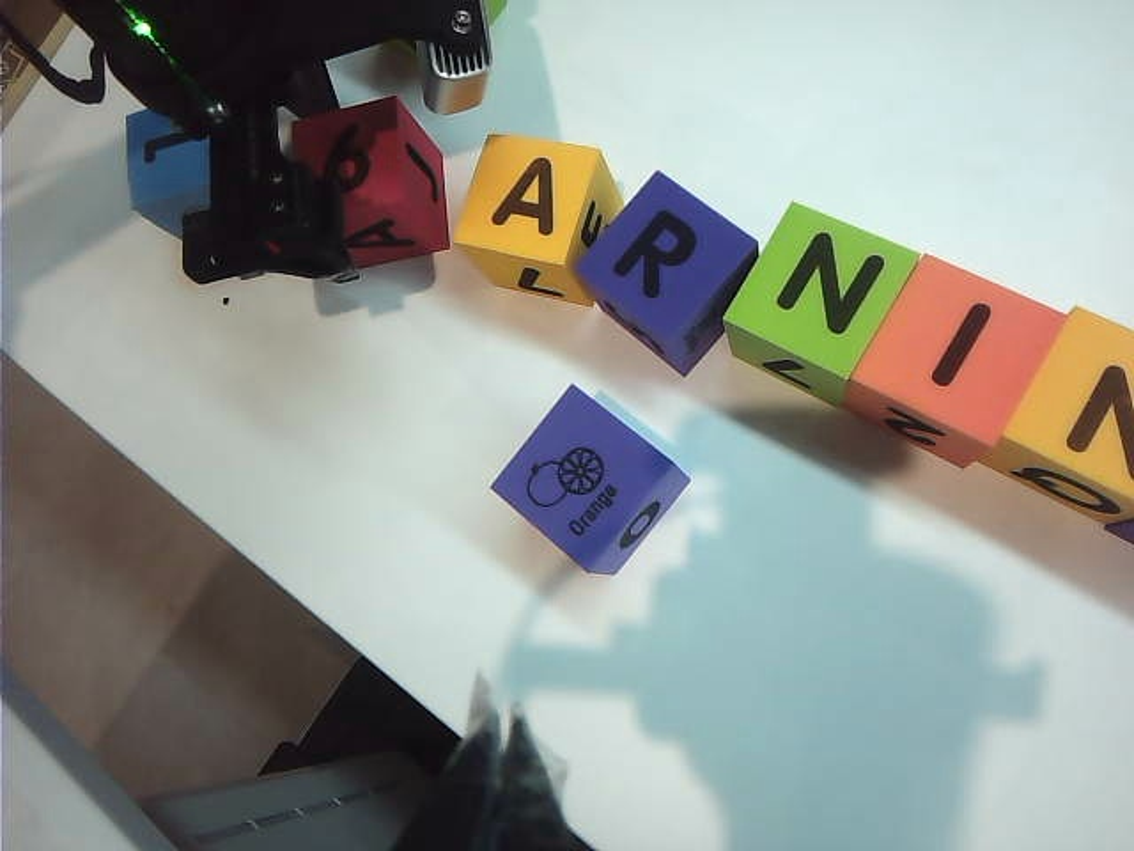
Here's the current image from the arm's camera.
> If the image is cropped to the columns between its left edge and the blue block near (x=167, y=167)'s center, is the red block near (x=387, y=167)'s center inside the crop?
no
> From the camera's viewpoint, would 'go left of the blue block near (x=167, y=167)' be a good hint for finding the purple cube near (x=670, y=261)?
no
> For a person standing opposite the camera and facing it, which side of the red block near (x=387, y=167) is the purple cube near (x=670, y=261) on from their point of view, right or left?
left
